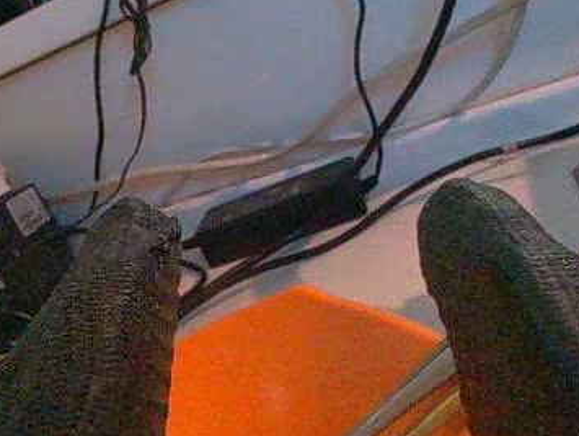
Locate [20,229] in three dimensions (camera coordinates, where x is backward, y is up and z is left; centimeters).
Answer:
(-52.5, -0.9, 21.9)

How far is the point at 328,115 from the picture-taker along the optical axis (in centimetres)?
48.9

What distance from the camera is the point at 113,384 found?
0.218 feet

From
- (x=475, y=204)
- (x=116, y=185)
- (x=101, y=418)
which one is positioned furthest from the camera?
(x=116, y=185)

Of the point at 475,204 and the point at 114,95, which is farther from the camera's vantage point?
the point at 114,95

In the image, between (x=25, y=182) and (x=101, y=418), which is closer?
(x=101, y=418)

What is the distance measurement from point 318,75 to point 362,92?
35 millimetres

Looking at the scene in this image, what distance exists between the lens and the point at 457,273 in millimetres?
94

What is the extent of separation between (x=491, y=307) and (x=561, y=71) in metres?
0.420

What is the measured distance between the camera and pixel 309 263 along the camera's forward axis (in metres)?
0.442

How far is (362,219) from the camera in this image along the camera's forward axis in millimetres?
460

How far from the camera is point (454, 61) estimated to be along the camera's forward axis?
45.9 centimetres

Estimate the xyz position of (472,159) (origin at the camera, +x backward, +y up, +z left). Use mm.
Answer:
(-463, 41, -127)

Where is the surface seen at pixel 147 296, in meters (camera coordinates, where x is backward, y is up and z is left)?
(-0.081, -0.010, 0.018)

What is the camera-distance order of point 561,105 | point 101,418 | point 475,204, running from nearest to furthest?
point 101,418
point 475,204
point 561,105

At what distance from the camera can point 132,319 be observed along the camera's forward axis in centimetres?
7.5

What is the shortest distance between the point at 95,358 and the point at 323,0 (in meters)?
0.422

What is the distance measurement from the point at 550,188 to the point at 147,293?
369mm

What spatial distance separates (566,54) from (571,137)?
2.22 inches

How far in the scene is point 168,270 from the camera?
3.80 inches

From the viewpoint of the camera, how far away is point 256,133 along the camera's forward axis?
1.680 ft

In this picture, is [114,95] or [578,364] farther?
[114,95]

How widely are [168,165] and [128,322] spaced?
479mm
